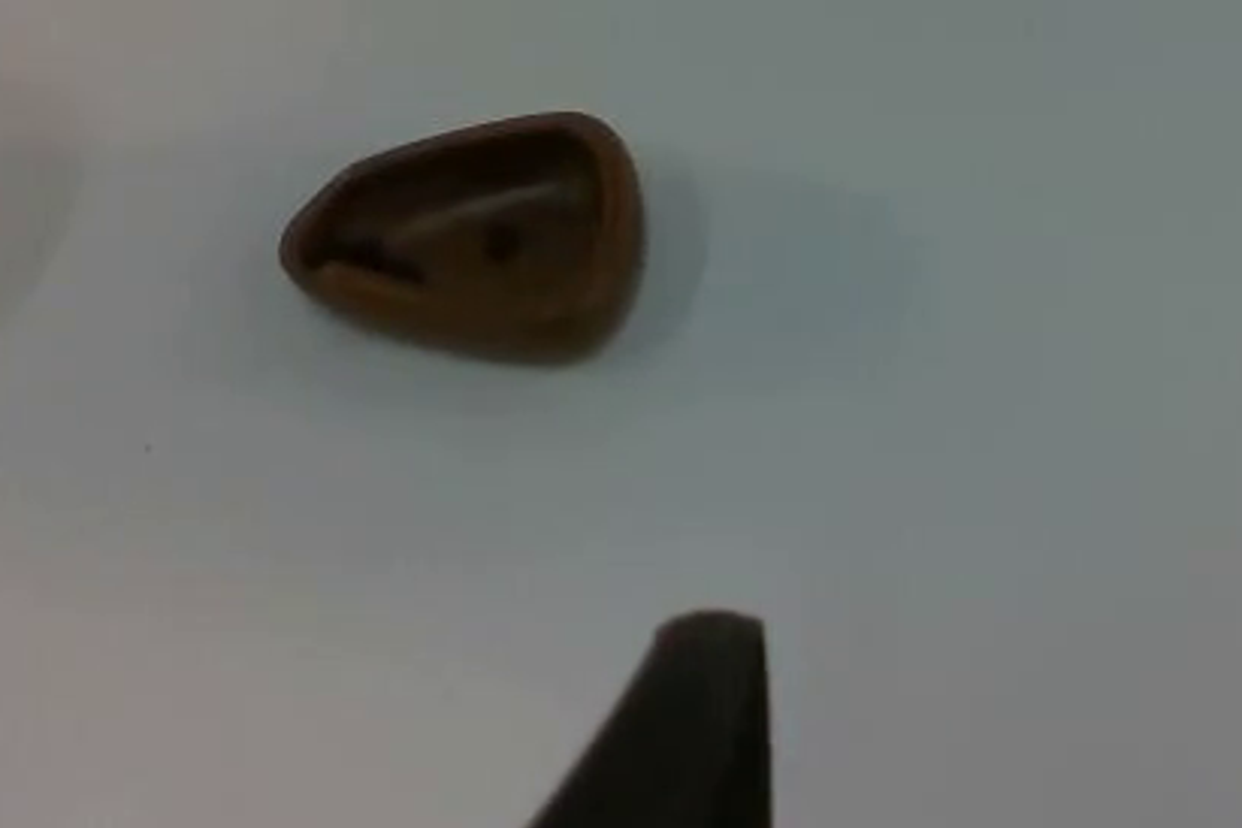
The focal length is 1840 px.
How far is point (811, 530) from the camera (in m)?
0.44
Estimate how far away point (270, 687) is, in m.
0.42
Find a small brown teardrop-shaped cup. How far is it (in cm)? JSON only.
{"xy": [472, 240], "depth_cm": 49.9}
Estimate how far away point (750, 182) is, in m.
0.52
